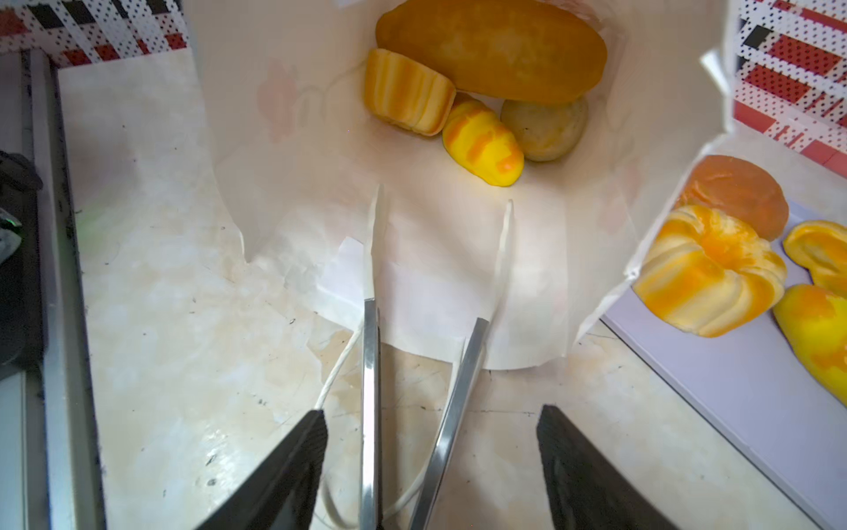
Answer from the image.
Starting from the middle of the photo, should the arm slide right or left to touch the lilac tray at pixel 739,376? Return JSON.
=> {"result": "right"}
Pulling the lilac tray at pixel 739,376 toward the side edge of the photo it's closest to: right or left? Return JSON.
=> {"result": "right"}
